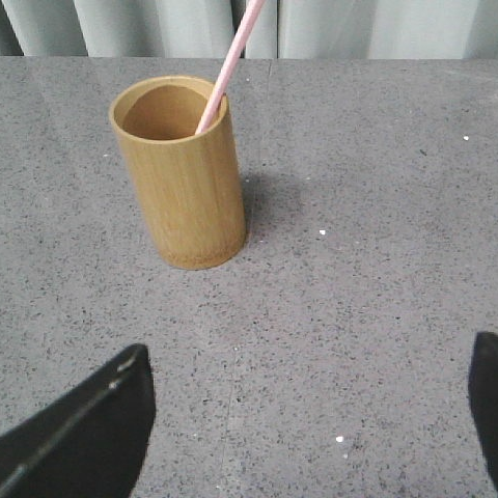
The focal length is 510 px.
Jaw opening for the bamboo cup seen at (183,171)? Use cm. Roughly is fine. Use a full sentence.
To fit around the bamboo cup seen at (183,171), the fingers should spread 7 centimetres.
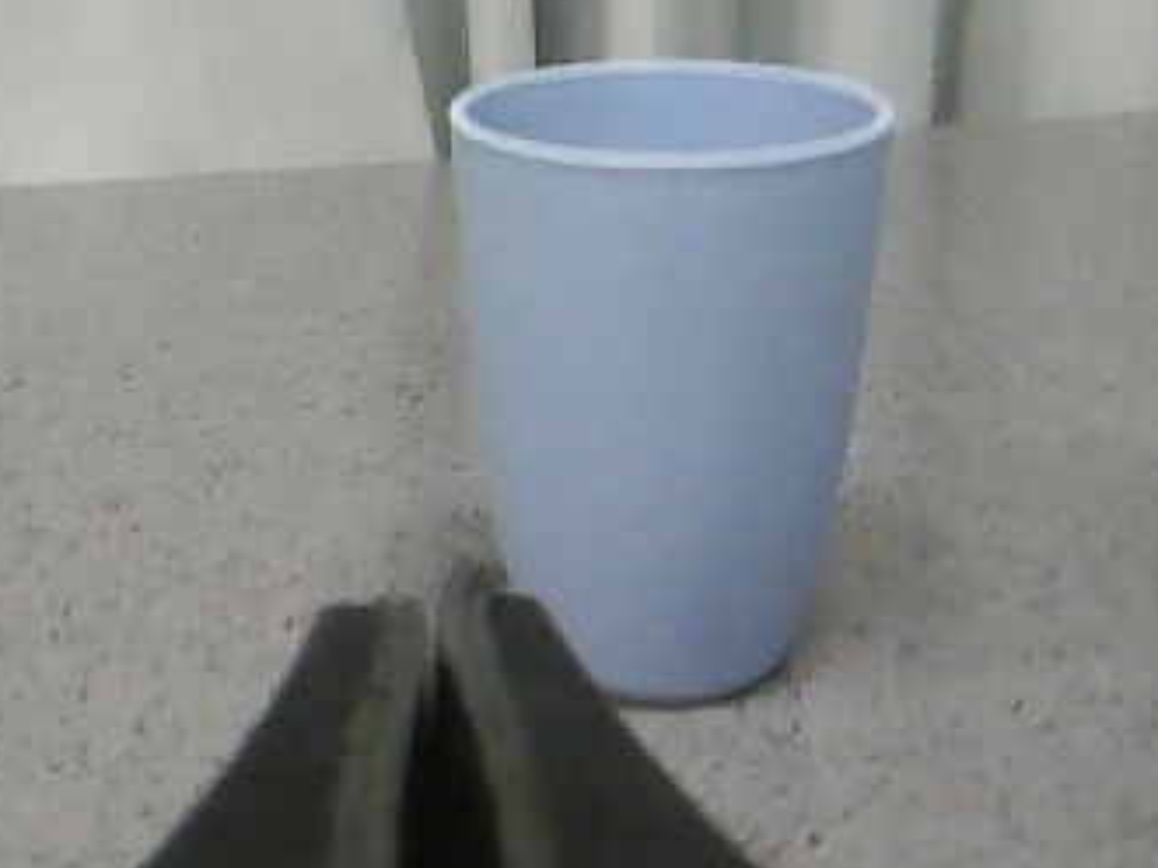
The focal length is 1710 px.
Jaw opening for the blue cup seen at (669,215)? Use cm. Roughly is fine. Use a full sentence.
To fit around the blue cup seen at (669,215), the fingers should spread 7 centimetres.
